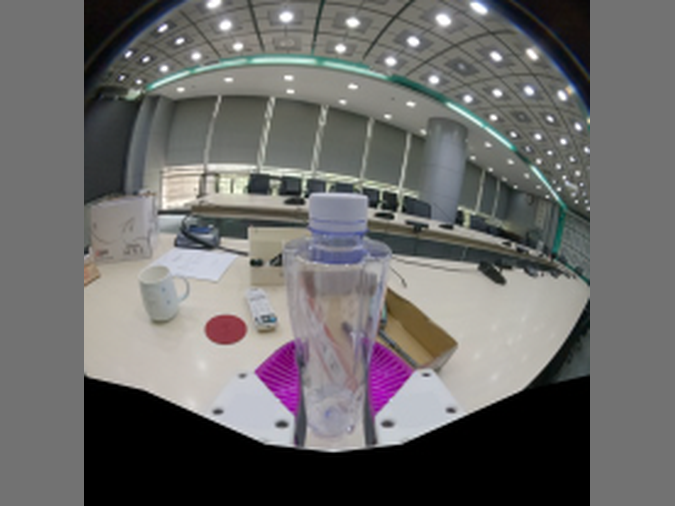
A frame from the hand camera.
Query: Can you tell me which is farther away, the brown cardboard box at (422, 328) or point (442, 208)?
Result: point (442, 208)
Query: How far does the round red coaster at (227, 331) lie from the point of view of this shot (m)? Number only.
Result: 0.363
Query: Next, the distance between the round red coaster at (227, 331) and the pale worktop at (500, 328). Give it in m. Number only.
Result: 0.763
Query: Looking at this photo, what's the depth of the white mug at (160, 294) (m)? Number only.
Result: 0.299
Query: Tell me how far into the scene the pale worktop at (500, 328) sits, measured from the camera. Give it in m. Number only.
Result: 0.496
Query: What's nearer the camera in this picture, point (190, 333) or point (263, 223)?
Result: point (190, 333)
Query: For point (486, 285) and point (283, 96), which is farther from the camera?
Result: point (283, 96)
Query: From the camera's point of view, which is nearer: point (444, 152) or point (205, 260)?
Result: point (205, 260)
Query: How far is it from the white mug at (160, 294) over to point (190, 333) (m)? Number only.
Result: 0.097
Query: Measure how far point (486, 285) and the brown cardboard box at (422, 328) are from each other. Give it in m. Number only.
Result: 0.694
